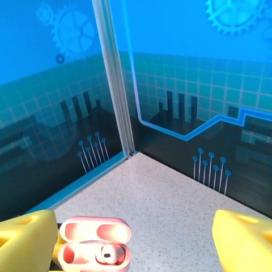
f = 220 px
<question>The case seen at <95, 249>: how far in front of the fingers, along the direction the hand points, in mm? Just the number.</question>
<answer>57</answer>
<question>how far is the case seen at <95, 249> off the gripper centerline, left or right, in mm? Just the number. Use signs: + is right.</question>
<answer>-32</answer>
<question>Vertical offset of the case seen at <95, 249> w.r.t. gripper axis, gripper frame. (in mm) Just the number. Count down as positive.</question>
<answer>+94</answer>
